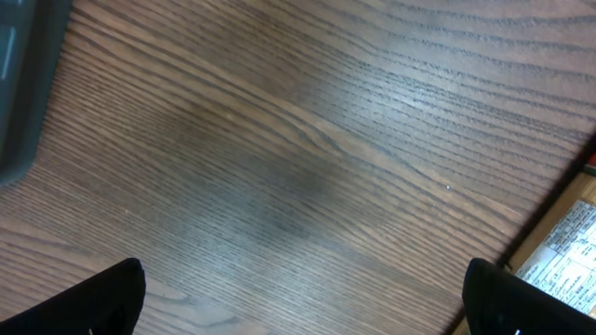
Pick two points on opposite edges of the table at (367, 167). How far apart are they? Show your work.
Actual size: about 35.1 cm
Endpoints: (33, 167), (562, 167)
Size in pixels = 562 - 33 = 529 px
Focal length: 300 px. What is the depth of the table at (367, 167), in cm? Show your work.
Distance from the camera = focal length * actual size / size in pixels = 300 * 35.1 / 529 = 19.9 cm
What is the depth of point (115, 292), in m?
0.081
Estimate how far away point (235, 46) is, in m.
0.181
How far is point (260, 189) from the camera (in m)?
0.202
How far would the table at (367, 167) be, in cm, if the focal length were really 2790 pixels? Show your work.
Distance from the camera = focal length * actual size / size in pixels = 2790 * 35.1 / 529 = 185.1 cm
